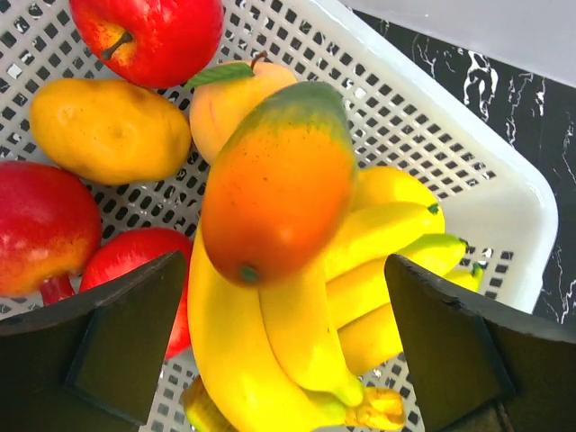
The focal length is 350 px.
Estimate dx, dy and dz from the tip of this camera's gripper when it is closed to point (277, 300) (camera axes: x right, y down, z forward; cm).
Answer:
(-0.4, 2.2, 3.1)

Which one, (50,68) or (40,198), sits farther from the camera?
(50,68)

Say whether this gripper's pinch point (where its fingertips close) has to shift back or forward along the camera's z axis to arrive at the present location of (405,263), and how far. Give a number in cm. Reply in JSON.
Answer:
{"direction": "back", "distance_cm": 2.2}

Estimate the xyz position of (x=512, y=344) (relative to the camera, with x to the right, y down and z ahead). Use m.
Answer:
(0.040, 0.023, 0.062)

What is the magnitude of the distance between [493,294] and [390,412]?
102 millimetres

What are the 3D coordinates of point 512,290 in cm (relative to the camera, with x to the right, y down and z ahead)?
(14.3, 4.6, 22.3)

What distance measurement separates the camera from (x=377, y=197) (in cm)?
23.5

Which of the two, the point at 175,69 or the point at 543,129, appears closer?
the point at 175,69

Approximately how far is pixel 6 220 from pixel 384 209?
0.201 meters

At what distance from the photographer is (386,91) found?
0.716 feet

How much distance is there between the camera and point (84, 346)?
0.266 feet

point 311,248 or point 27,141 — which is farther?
point 27,141

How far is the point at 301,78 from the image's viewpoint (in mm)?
227

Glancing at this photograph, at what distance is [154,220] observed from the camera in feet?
0.837

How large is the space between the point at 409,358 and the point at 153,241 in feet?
0.477

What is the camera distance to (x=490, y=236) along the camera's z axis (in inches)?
9.64

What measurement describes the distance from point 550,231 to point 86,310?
0.263 m

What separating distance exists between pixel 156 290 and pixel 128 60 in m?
0.138

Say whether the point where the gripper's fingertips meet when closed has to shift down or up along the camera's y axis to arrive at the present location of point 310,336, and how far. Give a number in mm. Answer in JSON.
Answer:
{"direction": "down", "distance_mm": 41}

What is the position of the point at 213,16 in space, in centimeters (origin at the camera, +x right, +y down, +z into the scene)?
(-4.1, -11.1, 19.0)

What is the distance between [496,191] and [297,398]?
0.620ft

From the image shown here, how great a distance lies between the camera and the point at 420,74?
0.203 metres

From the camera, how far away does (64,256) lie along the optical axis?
0.609 ft

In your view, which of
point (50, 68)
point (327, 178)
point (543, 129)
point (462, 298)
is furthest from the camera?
point (543, 129)

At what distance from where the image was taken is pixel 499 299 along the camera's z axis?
0.224m

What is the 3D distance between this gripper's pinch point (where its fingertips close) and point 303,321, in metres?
0.047

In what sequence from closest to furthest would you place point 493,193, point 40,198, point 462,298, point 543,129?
point 462,298 → point 40,198 → point 493,193 → point 543,129
